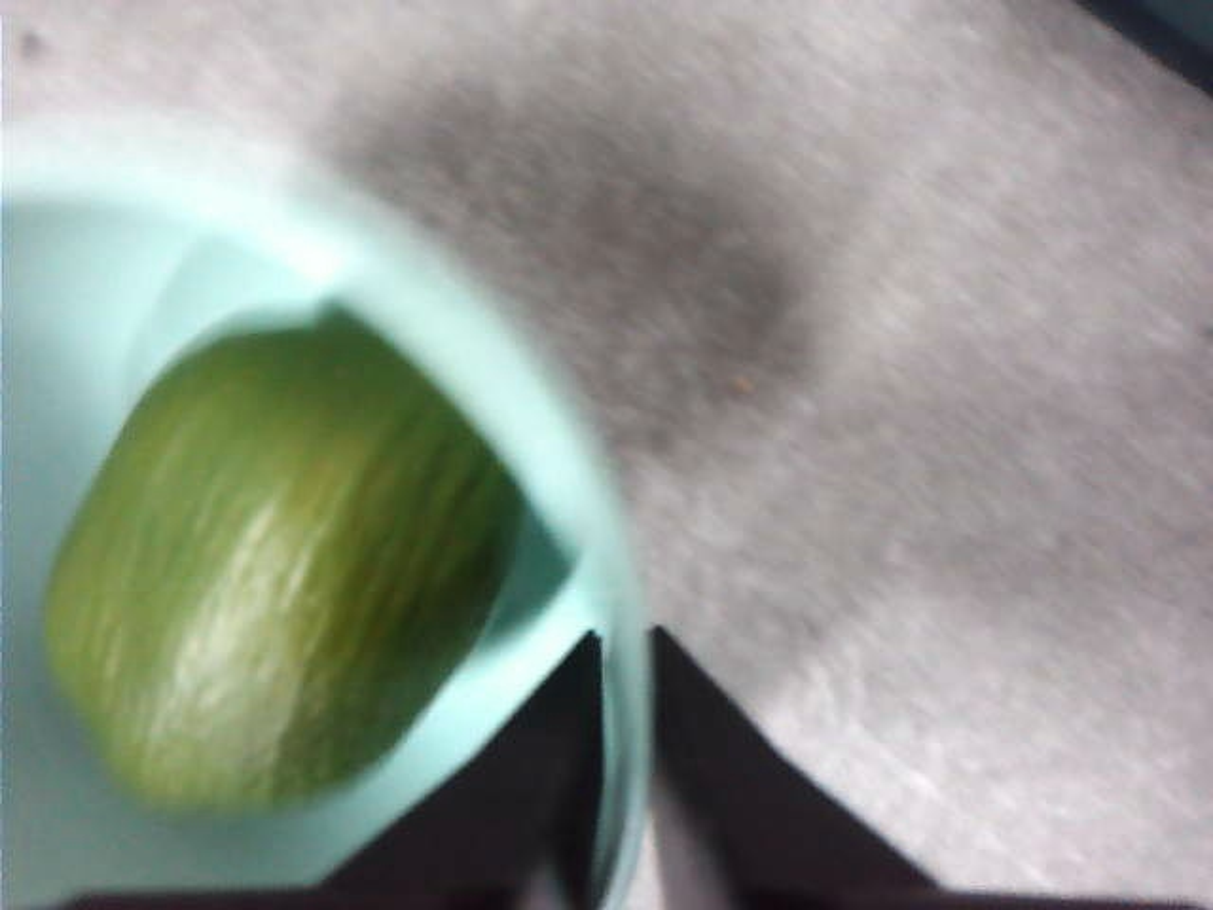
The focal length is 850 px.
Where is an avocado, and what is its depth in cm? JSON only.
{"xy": [289, 548], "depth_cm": 10.5}
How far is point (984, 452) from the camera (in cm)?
13.2
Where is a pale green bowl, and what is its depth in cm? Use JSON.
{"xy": [148, 236], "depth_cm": 13.3}
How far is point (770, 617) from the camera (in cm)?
14.4
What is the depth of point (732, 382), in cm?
13.8
